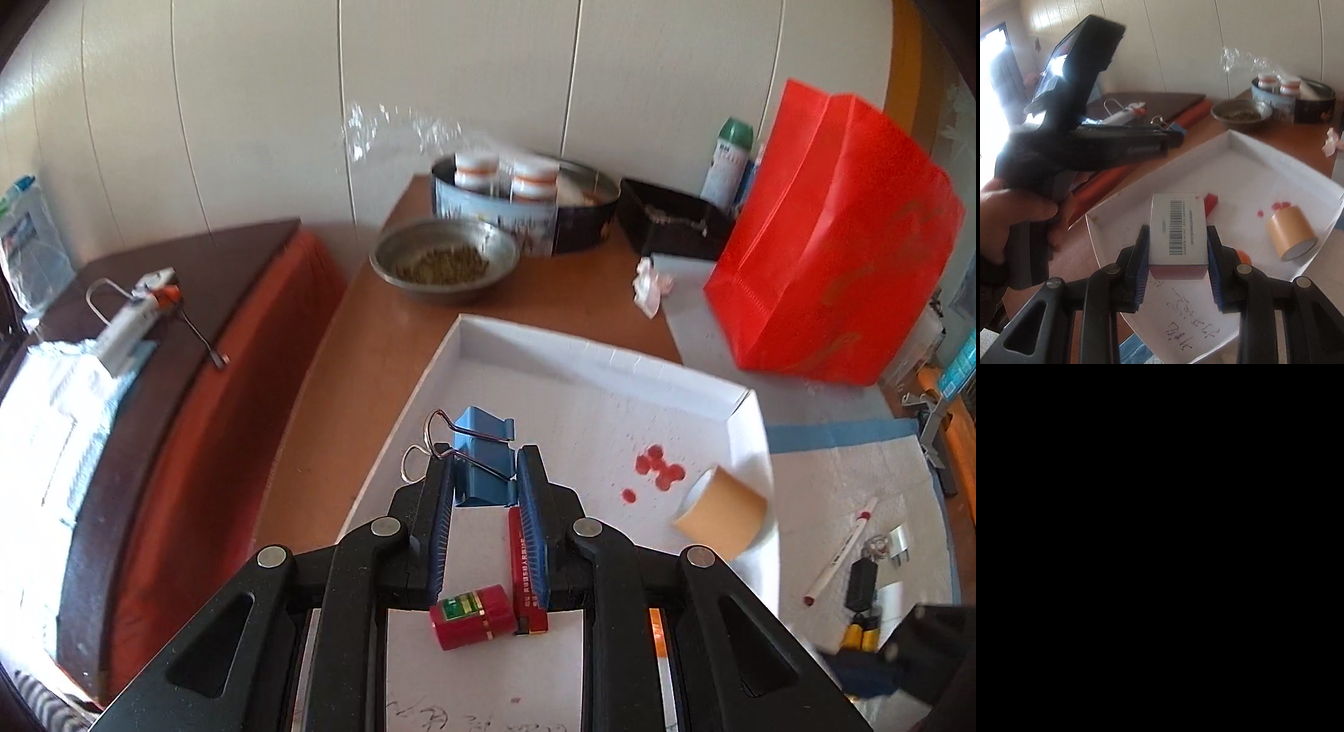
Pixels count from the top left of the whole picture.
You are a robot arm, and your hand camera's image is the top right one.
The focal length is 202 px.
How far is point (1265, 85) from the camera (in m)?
0.457
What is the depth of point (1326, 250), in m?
0.198
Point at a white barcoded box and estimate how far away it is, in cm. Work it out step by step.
Pixel: (1178, 228)
Endpoints: (1150, 236), (1206, 236)
Span in pixels = 1206 − 1150 = 56 px
Real span ≈ 3.1 cm
Depth = focal length × real span ÷ span in pixels = 202 × 3.1 ÷ 56 = 11.2 cm
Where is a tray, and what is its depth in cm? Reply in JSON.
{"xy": [1288, 161], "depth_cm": 29.0}
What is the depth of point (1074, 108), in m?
0.096
